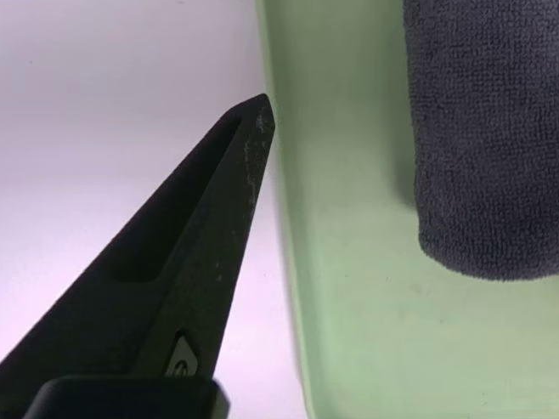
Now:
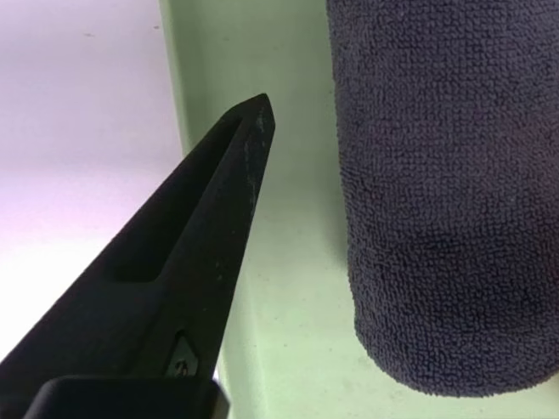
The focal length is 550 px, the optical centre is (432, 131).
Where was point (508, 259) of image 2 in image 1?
[557, 158]
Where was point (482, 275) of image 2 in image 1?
[537, 172]
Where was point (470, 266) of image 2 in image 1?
[527, 164]
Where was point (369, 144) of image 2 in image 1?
[442, 69]
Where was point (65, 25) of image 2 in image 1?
out of view
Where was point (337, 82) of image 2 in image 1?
[410, 25]
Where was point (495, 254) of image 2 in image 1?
[547, 154]
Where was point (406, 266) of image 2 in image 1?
[474, 168]
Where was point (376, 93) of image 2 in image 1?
[450, 25]
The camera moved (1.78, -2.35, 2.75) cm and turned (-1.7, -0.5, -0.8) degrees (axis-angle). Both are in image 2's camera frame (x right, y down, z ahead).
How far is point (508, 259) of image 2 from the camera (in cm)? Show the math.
In image 1: (557, 158)
Lens distortion: small
With the camera's turn undone = (557, 158) rotated by (1.7, 0.5, 0.8) degrees = (562, 143)
Parallax in y = 143 - 259 = -116 px
Pixels from centre = 143 - 131 = 12 px
Depth = (focal length * move down - pixels from centre * move ahead) / parallax = (550 * (-2.35) - 12 * 2.75) / (-116) = (-1292.5 - 33) / (-116) = -1325.5 / (-116) = 11.4 cm
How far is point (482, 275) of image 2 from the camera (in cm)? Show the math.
In image 1: (537, 172)
Lens distortion: small
With the camera's turn undone = (537, 172) rotated by (1.7, 0.5, 0.8) degrees = (541, 157)
Parallax in y = 157 - 275 = -118 px
Pixels from centre = 157 - 131 = 26 px
Depth = (focal length * move down - pixels from centre * move ahead) / parallax = (550 * (-2.35) - 26 * 2.75) / (-118) = (-1292.5 - 71.5) / (-118) = -1364 / (-118) = 11.6 cm
